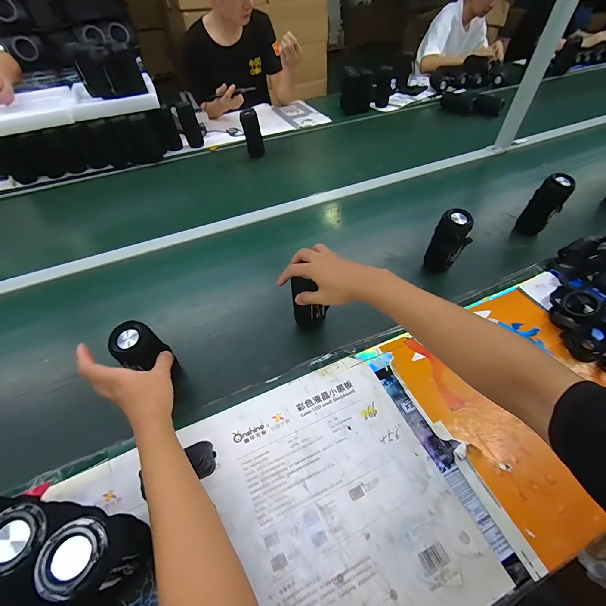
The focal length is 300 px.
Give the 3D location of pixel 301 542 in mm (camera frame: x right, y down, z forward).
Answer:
(-3, 326, 408)

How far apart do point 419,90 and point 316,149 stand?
776 mm

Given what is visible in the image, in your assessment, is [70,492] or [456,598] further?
[70,492]

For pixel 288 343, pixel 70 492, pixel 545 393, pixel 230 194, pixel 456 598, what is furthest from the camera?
pixel 230 194

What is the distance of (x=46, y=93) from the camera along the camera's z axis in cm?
118.3

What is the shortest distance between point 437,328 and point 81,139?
1.334 m

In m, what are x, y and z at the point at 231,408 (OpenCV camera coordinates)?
(-0.124, 0.184, 0.523)

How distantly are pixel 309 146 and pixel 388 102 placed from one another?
0.517 m

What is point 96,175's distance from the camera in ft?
3.855

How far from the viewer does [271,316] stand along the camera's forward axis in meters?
0.676

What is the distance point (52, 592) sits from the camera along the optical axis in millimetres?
279

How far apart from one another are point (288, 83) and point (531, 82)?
0.951 m

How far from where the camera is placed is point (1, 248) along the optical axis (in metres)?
1.141

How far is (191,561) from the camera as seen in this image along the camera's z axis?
1.043 ft

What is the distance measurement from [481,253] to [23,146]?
4.909 feet

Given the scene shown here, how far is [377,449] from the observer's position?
478mm

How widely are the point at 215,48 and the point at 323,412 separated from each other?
1.703m

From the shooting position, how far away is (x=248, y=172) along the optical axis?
4.391 feet

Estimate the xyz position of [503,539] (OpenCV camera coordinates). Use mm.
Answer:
(269, 317, 403)

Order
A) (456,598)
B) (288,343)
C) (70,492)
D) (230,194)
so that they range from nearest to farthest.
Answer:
(456,598)
(70,492)
(288,343)
(230,194)

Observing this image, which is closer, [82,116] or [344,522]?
[344,522]

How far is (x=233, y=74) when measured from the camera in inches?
58.21

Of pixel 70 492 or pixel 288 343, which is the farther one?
pixel 288 343
